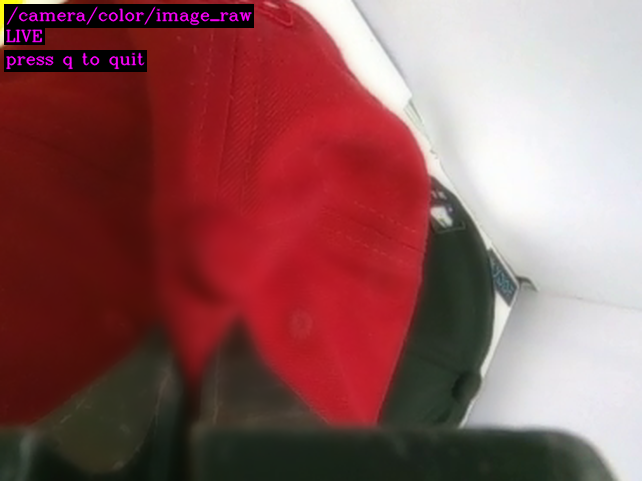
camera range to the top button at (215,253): 11.5 centimetres
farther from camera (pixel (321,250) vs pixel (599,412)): pixel (599,412)
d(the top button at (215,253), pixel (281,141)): 3.4 centimetres
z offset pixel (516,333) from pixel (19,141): 86.2 centimetres
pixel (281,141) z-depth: 13.8 centimetres
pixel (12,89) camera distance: 15.5 centimetres
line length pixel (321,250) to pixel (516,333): 90.6 centimetres
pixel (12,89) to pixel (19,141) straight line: 1.5 centimetres
